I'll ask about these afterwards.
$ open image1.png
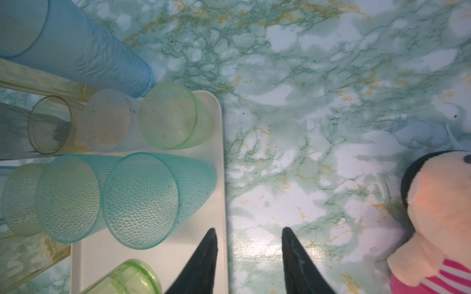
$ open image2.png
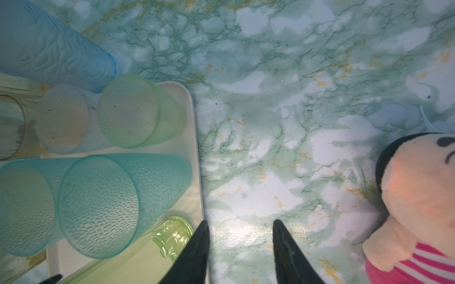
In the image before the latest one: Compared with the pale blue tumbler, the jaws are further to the right in the image.
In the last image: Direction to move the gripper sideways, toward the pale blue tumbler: left.
